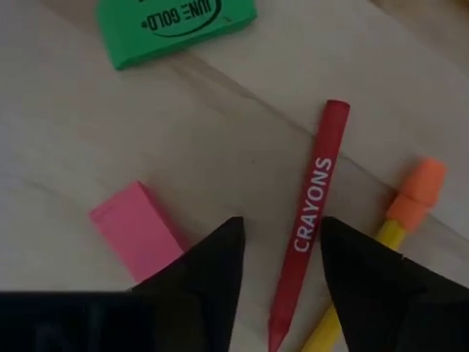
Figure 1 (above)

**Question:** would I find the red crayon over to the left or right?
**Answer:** right

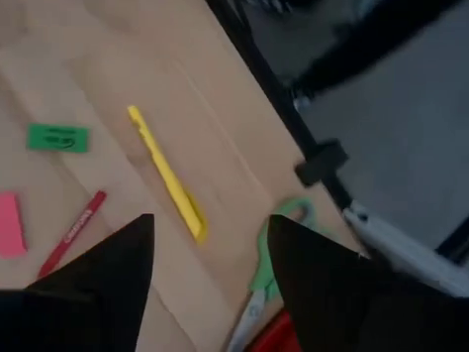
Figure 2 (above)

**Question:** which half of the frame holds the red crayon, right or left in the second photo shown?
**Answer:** left

